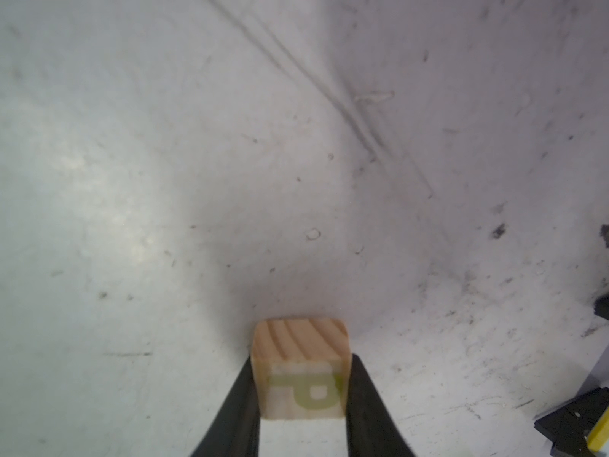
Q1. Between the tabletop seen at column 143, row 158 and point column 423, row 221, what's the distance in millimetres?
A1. 80

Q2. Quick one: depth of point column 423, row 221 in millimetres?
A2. 84

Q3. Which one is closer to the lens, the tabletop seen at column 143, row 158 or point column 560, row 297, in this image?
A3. tabletop seen at column 143, row 158

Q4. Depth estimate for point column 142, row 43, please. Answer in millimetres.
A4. 47

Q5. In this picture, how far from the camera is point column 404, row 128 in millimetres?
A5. 67

